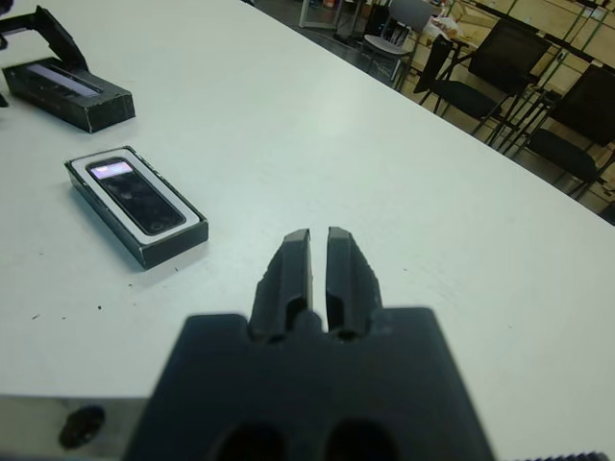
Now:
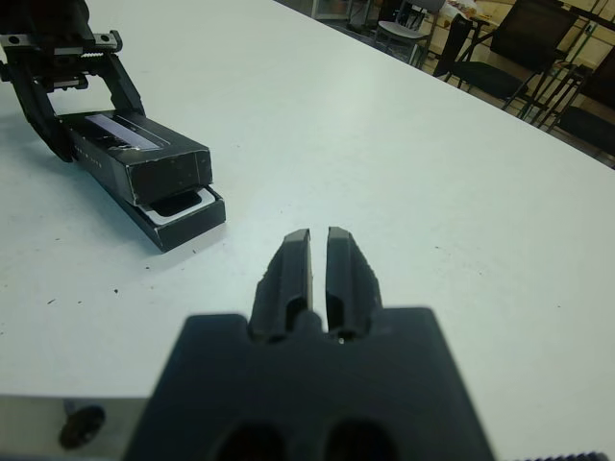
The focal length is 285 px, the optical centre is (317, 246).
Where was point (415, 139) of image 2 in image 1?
[391, 163]
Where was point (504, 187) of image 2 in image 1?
[469, 212]
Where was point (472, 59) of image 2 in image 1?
[451, 78]
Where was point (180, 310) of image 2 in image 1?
[165, 326]
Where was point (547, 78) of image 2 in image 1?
[519, 100]
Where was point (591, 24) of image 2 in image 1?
[563, 52]
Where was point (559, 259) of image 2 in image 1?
[514, 282]
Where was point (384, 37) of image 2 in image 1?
[370, 51]
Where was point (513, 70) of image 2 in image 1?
[489, 91]
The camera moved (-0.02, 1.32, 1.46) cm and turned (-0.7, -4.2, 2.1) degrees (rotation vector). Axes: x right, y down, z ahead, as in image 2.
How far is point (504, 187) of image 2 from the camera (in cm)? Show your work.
Match in image 1: (469, 212)
Lens distortion: small
Without the rotation = (469, 212) rotated by (0.7, 4.2, -2.1) degrees = (496, 201)
Disparity in y = 201 − 187 = 14 px
Pixels from centre = 201 − 246 = -45 px
Depth = (focal length × move down − pixels from centre × move ahead) / disparity = (285 × 1.32 − (-45) × 1.46) / 14 = (376.2 − (-65.7)) / 14 = 441.9 / 14 = 31.6 cm
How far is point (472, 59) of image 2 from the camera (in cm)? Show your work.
Match in image 1: (451, 78)
Lens distortion: small
Without the rotation = (451, 78) rotated by (0.7, 4.2, -2.1) degrees = (472, 61)
Disparity in y = 61 − 59 = 2 px, too small to triangulate
Depth by eye ≈ 203.6 cm
